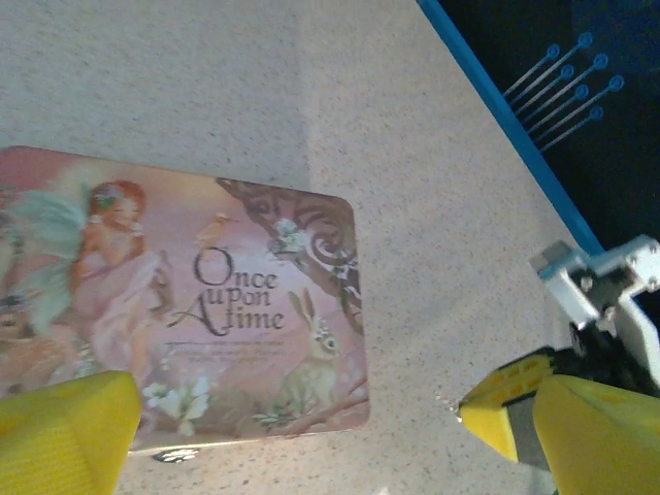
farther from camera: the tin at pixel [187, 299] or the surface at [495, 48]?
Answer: The surface at [495, 48].
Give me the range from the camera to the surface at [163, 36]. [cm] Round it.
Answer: 43 cm.
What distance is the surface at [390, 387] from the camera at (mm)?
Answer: 380 mm.
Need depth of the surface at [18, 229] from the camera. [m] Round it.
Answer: 0.23 m.
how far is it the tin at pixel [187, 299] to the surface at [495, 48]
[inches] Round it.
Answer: 25 in.
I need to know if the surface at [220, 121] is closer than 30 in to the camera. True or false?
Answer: True.
